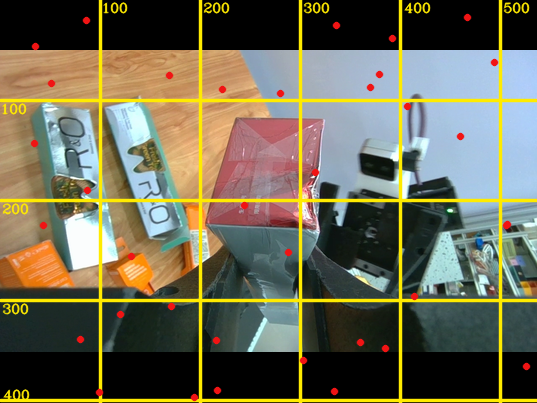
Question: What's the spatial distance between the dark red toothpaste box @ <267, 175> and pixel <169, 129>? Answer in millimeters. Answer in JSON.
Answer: {"estimate_mm": 439}

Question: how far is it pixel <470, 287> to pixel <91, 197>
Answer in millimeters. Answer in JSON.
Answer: {"estimate_mm": 4108}

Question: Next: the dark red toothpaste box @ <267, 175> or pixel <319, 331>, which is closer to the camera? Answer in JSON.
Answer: {"estimate": "pixel <319, 331>"}

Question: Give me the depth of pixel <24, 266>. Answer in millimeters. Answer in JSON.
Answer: {"estimate_mm": 256}

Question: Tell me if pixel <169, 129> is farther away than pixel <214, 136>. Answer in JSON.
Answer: {"estimate": false}

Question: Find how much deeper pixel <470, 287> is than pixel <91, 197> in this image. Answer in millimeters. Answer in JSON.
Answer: {"estimate_mm": 2944}

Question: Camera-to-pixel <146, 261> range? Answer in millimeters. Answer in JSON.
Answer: {"estimate_mm": 356}

